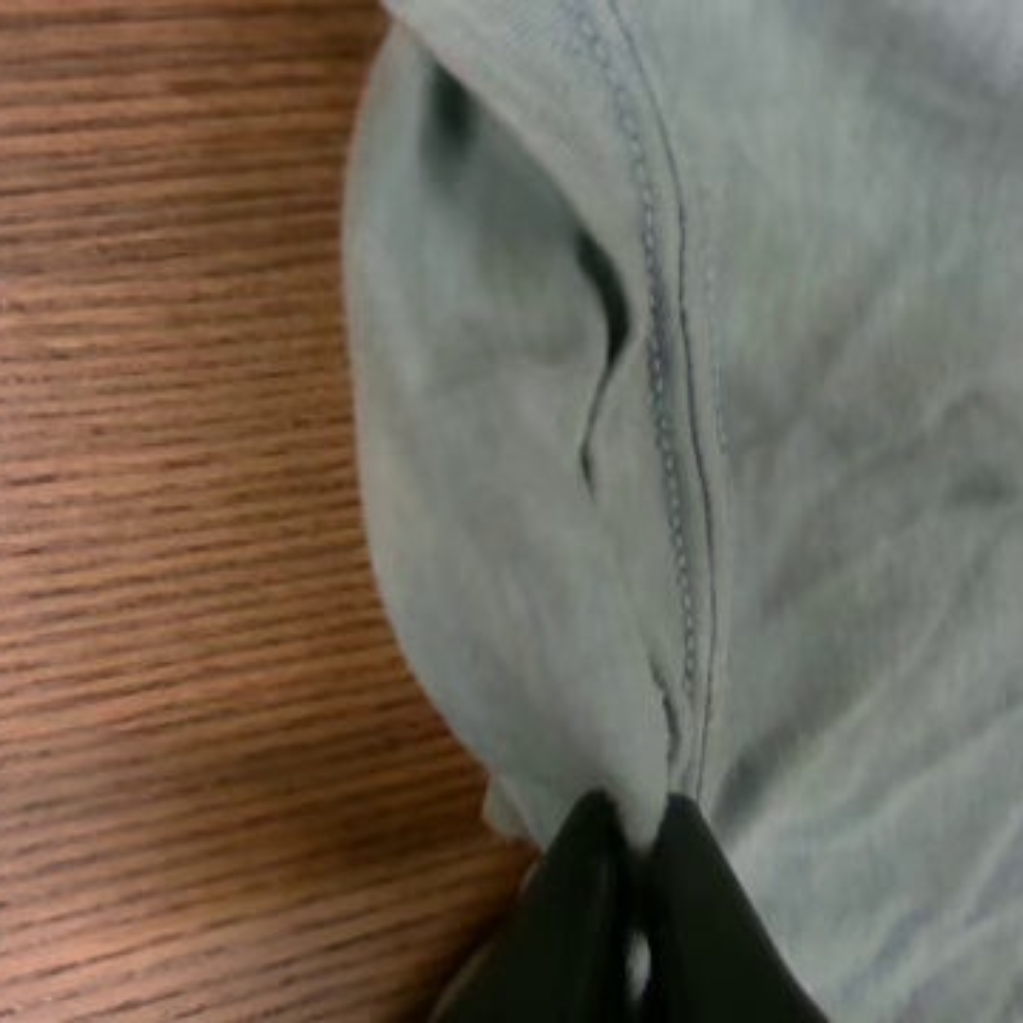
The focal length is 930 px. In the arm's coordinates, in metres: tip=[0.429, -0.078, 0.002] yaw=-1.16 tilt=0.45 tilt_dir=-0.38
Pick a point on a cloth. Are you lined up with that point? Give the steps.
Cloth: pixel (956, 336)
Spot straight below the gripper: (601, 790)
Gap right in the image ≈ 0.045 m
Gap up in the image ≈ 0.053 m
Image right, in the arm's axes = (cos(yaw), sin(yaw)) = (cos(-1.16), sin(-1.16)) = (0.399, -0.917)
Image up, in the arm's axes = (-sin(yaw), cos(yaw)) = (0.917, 0.399)
Move = gap right × image right + gap up × image up = 0.045 × (0.399, -0.917) + 0.053 × (0.917, 0.399) = (0.067, -0.020) m
Target = tip + move = (0.429, -0.078) + (0.067, -0.020) = (0.496, -0.098) m
Length of the move = √(0.067² + (-0.020)²) = 0.070 m
Lined up (within 0.02 m)? 0.070 ≥ 0.02, so no
